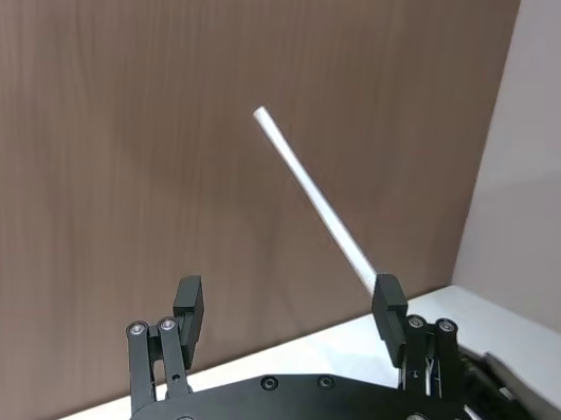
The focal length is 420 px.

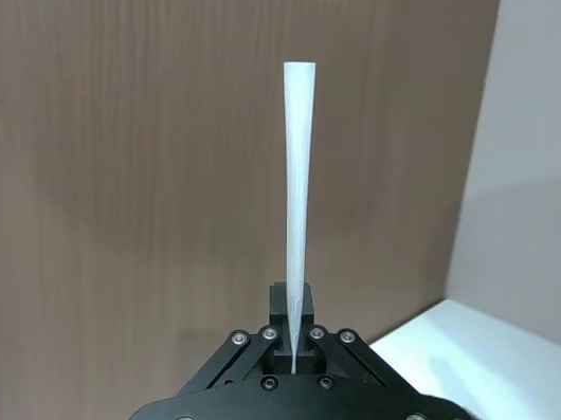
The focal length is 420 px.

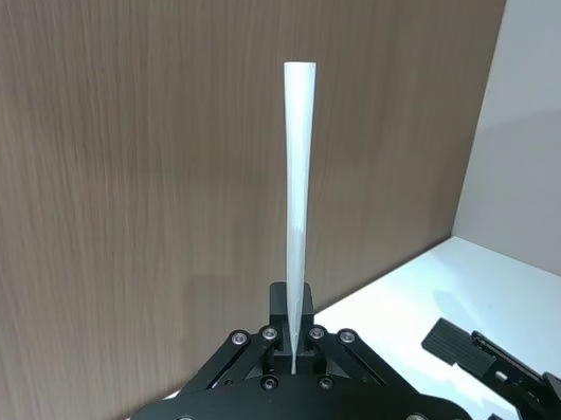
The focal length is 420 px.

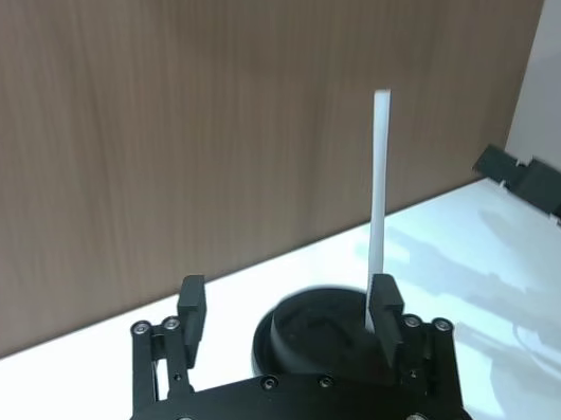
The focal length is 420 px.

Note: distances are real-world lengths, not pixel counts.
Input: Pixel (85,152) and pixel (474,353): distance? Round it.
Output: 34 centimetres
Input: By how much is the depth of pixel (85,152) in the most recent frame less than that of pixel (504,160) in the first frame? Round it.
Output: 37 centimetres
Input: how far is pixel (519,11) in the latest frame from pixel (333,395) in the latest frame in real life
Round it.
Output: 60 centimetres
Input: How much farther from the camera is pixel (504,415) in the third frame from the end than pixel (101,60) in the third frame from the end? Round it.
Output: 24 centimetres
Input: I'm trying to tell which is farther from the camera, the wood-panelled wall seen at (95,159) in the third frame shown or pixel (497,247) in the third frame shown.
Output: pixel (497,247) in the third frame shown
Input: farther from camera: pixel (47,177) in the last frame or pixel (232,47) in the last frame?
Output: pixel (232,47) in the last frame
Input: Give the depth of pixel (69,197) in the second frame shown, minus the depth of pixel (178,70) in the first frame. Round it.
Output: -9 centimetres
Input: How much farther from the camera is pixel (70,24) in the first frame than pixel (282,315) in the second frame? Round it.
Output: 13 centimetres
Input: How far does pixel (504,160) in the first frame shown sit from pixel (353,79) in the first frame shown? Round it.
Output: 33 centimetres
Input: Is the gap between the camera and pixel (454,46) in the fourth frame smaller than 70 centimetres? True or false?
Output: true
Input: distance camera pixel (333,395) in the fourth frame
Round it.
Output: 10 centimetres
